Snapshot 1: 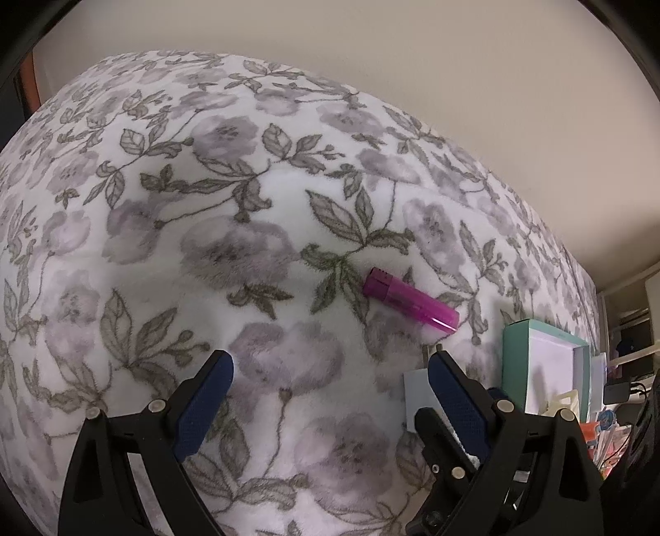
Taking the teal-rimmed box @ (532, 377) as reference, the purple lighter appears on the left side in the photo.
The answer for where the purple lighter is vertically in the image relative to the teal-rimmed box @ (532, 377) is up.
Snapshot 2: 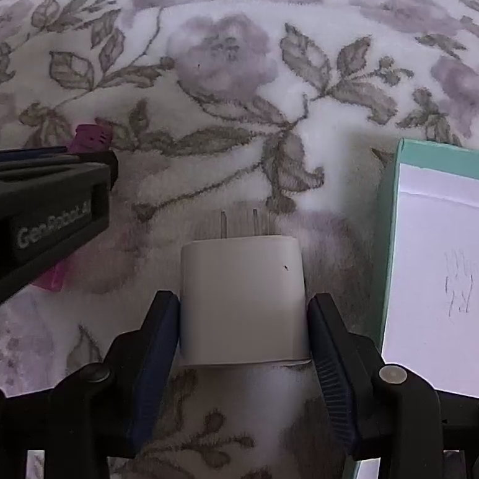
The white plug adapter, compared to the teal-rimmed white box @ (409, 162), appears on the left side in the image.
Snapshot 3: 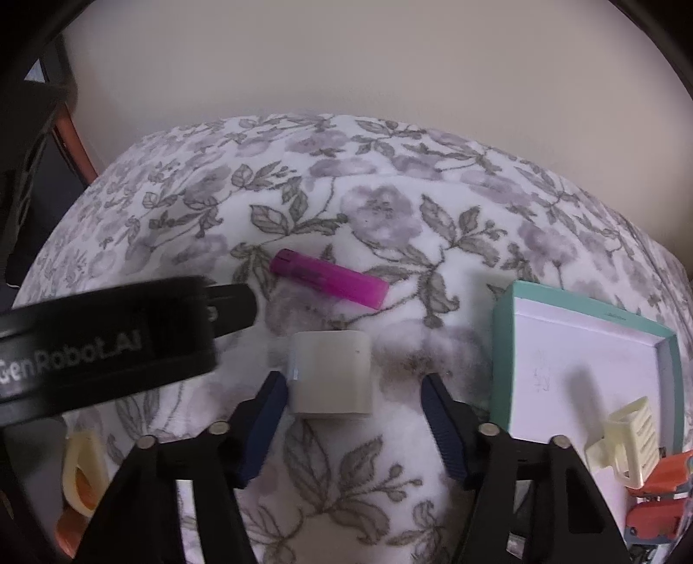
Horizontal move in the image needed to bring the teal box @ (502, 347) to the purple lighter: left.
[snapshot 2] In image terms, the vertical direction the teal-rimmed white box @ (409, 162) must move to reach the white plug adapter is down.
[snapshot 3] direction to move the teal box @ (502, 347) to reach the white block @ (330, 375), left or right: left
